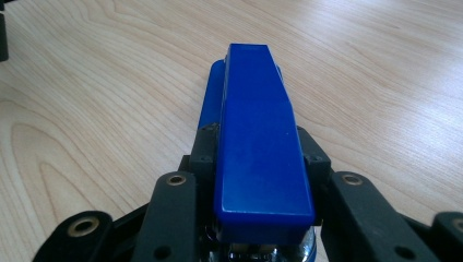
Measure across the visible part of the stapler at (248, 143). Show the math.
Physical size: about 2.6 cm
Edge pixels: (219, 142), (300, 146)
Apparent size = sqrt((300 - 219)^2 + (146 - 142)^2) = 81 px
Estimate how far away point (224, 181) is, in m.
0.065
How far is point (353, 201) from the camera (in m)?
0.062
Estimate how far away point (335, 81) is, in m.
0.172
